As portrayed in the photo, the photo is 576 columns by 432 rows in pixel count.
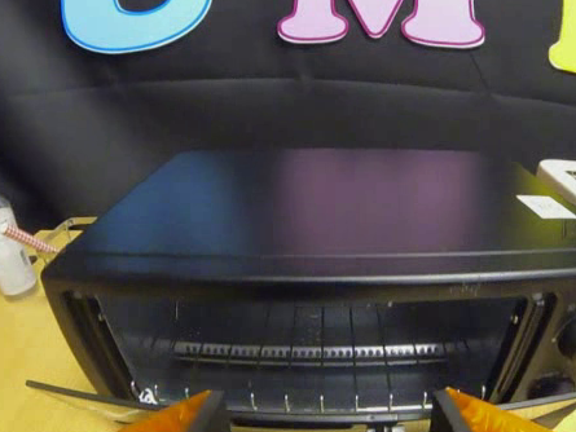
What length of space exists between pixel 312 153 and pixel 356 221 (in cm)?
13.9

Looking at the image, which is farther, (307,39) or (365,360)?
(307,39)

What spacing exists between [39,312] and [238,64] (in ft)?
1.652

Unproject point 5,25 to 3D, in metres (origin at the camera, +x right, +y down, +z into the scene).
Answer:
(-0.514, -0.392, 0.554)

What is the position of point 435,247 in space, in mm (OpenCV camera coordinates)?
(73, 18, 200)

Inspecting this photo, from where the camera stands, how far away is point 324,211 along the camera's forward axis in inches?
9.57

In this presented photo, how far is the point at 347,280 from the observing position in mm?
181

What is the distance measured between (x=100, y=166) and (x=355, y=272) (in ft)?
2.052

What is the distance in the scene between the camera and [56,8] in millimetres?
568

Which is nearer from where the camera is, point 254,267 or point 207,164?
point 254,267

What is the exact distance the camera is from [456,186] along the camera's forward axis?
0.895 feet

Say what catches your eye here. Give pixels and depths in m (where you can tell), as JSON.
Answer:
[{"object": "small clear bottle", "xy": [1, 239]}, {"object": "wire rack", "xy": [308, 352]}, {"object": "black toaster oven", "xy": [341, 239], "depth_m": 0.212}]

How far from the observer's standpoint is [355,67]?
640 mm

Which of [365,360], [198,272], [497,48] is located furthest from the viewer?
[497,48]

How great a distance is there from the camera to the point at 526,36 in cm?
60.8

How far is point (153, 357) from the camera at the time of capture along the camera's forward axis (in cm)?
28.7

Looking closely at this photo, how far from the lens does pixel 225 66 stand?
2.088 ft

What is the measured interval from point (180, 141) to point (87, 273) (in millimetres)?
523
